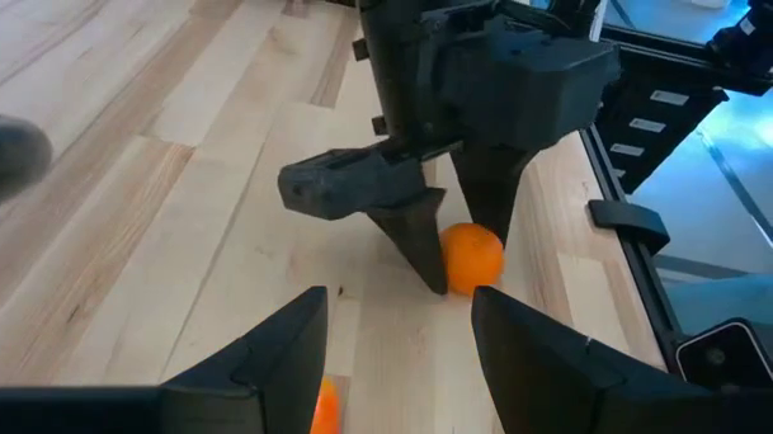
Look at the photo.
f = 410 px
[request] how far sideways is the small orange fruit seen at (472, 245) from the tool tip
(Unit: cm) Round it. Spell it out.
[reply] Right five centimetres.
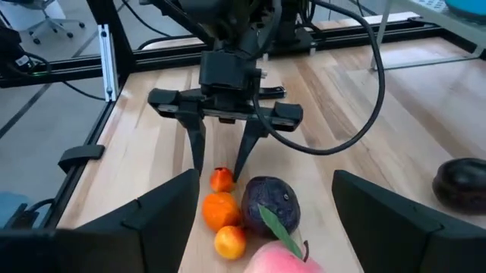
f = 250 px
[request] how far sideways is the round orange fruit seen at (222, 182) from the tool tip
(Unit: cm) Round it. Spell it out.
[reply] Left four centimetres.
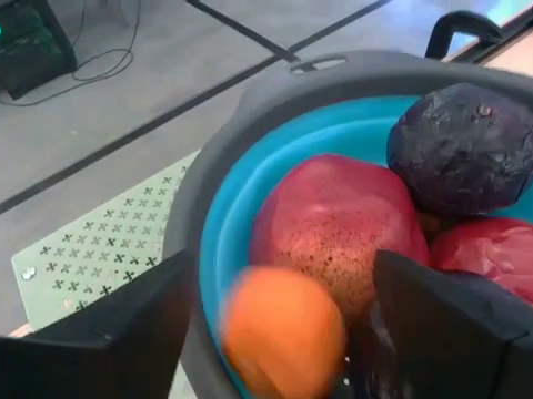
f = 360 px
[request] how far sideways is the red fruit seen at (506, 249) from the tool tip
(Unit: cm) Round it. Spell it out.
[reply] Right nine centimetres.
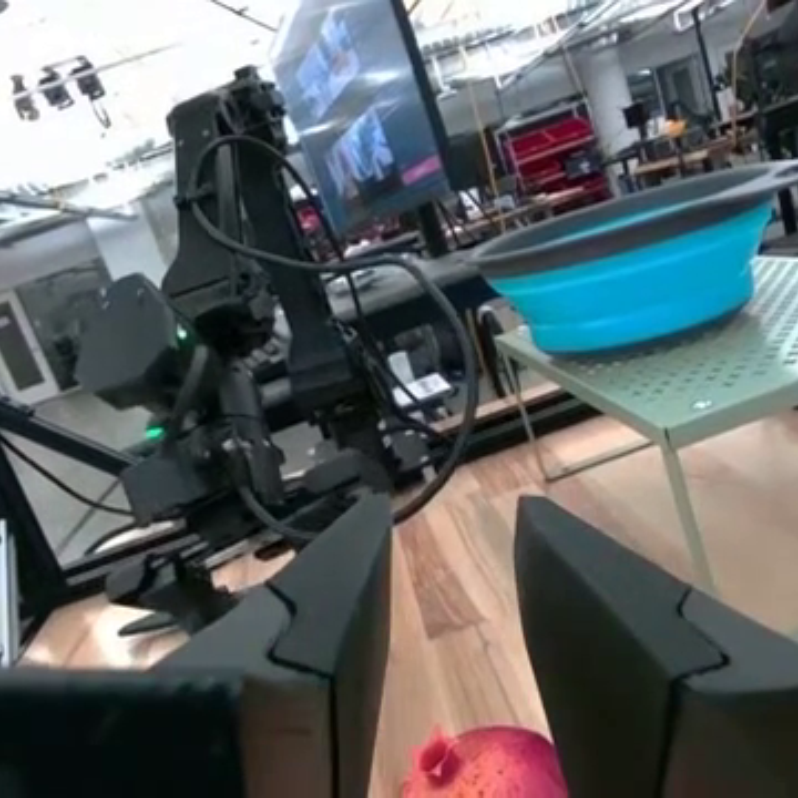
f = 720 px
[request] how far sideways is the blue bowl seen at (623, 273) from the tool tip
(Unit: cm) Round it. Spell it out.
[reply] Right twelve centimetres.
